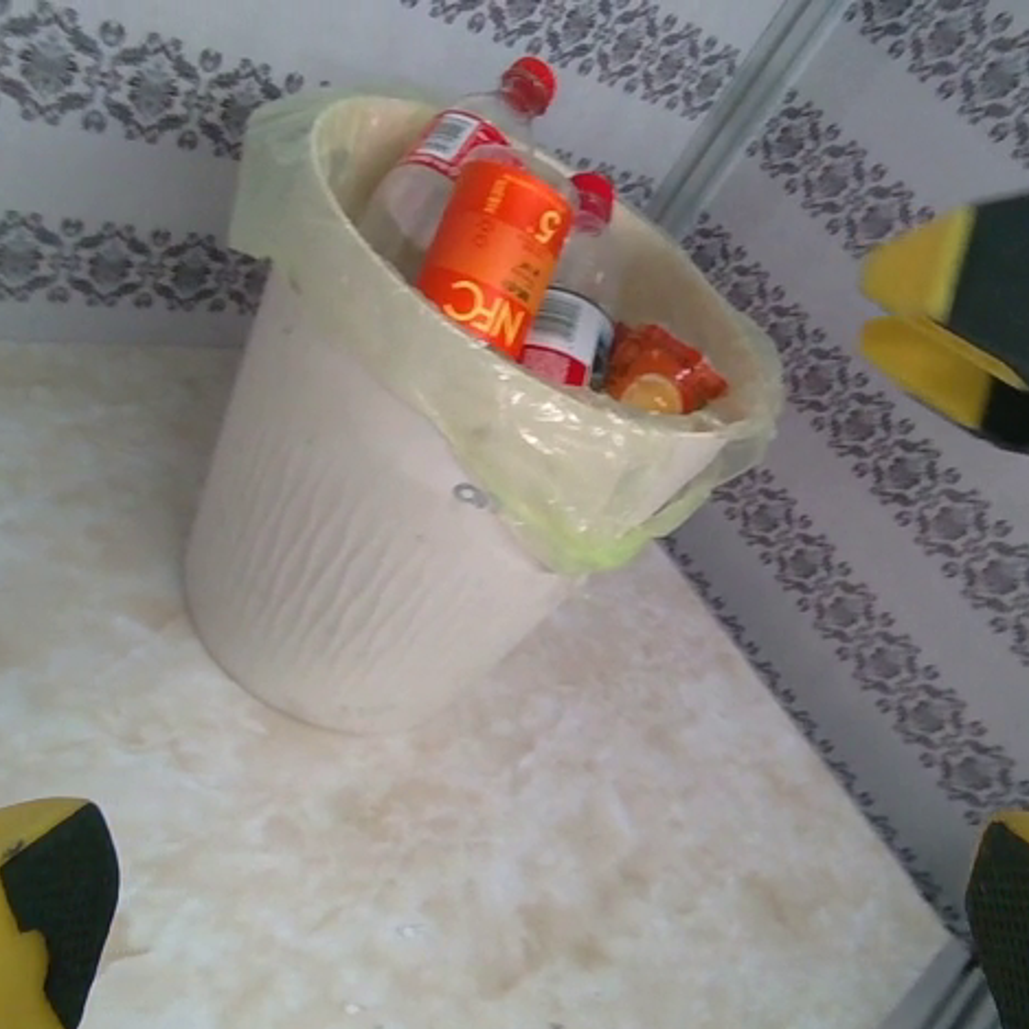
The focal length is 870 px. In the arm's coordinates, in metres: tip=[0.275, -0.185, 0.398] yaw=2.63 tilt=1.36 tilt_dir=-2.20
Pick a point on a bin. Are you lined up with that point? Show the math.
Bin: pixel (409, 499)
Spot straight below the gripper: below the image
Error right in the image ≈ 0.026 m
Error up in the image ≈ 0.261 m
Image right, in the arm's axes = (cos(yaw), sin(yaw)) = (cos(2.63), sin(2.63)) = (-0.872, 0.490)
Image up, in the arm's axes = (-sin(yaw), cos(yaw)) = (-0.490, -0.872)
Move = error right × image right + error up × image up = 0.026 × (-0.872, 0.490) + 0.261 × (-0.490, -0.872) = (-0.151, -0.215) m
New position = tip + move = (0.275, -0.185) + (-0.151, -0.215) = (0.124, -0.400) m
Length of the move = √((-0.151)² + (-0.215)²) = 0.263 m
Lined up (within 0.02 m)? 0.263 ≥ 0.02, so no
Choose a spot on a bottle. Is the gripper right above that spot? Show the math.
Bottle: pixel (404, 209)
Spot straight below the gripper: below the image
Error right in the image ≈ -0.027 m
Error up in the image ≈ 0.405 m
Image right, in the arm's axes = (cos(yaw), sin(yaw)) = (cos(2.63), sin(2.63)) = (-0.872, 0.490)
Image up, in the arm's axes = (-sin(yaw), cos(yaw)) = (-0.490, -0.872)
Move = error right × image right + error up × image up = -0.027 × (-0.872, 0.490) + 0.405 × (-0.490, -0.872) = (-0.175, -0.366) m
New position = tip + move = (0.275, -0.185) + (-0.175, -0.366) = (0.100, -0.551) m
Length of the move = √((-0.175)² + (-0.366)²) = 0.406 m
Lined up (within 0.02 m)? 0.406 ≥ 0.02, so no
